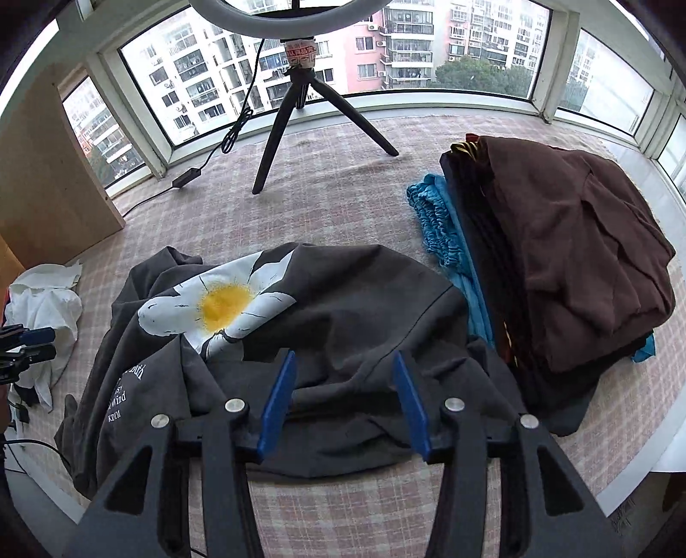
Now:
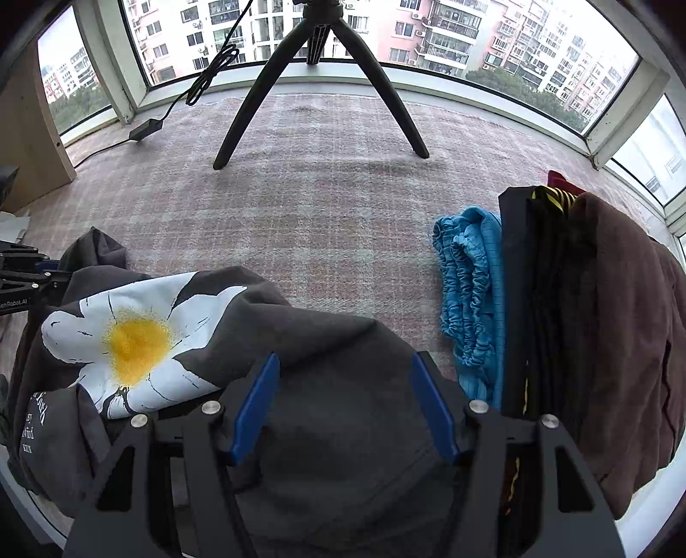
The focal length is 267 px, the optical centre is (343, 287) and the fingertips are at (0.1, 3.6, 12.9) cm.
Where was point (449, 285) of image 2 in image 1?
[424, 222]
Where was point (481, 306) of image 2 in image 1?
[445, 227]
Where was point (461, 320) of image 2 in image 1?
[436, 240]
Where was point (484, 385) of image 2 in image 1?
[465, 277]
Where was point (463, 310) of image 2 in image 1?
[436, 234]
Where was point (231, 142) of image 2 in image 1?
[264, 172]
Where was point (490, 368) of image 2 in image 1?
[464, 264]
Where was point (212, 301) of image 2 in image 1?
[277, 265]
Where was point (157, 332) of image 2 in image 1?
[241, 292]
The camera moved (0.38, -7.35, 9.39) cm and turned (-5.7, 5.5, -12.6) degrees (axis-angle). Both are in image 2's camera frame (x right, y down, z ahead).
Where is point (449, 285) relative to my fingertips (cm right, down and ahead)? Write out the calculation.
Same point in image 1: (424, 222)
Lens distortion: small
Corrected for the turn = (424, 222) rotated by (5.7, -5.5, 12.6) degrees = (414, 212)
Shift in y = 212 - 285 = -73 px
Pixels from centre = 212 - 287 = -75 px
Depth = (focal length * move down - pixels from centre * move ahead) / shift = (267 * (-7.35) - (-75) * 9.39) / (-73) = (-1962.45 - (-704.25)) / (-73) = -1258.2 / (-73) = 17.2 cm
Right of the camera ≈ 7.4 cm
Down from the camera ≈ -0.1 cm
Offset = (right, down, depth) - fingertips = (7.4, -0.1, 17.2) - (0.1, 3.6, 12.9) = (7.3, -3.7, 4.3) cm
Between the fingers? no
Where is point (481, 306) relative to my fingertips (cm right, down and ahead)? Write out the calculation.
Same point in image 1: (445, 227)
Lens distortion: large, but it mostly cancels out here
Corrected for the turn = (445, 227) rotated by (5.7, -5.5, 12.6) degrees = (432, 222)
Shift in y = 222 - 306 = -84 px
Pixels from centre = 222 - 287 = -65 px
Depth = (focal length * move down - pixels from centre * move ahead) / shift = (267 * (-7.35) - (-65) * 9.39) / (-84) = (-1962.45 - (-610.35)) / (-84) = -1352.1 / (-84) = 16.1 cm
Right of the camera ≈ 9.3 cm
Down from the camera ≈ 1.3 cm
Offset = (right, down, depth) - fingertips = (9.3, 1.3, 16.1) - (0.1, 3.6, 12.9) = (9.2, -2.3, 3.2) cm
Between the fingers? no
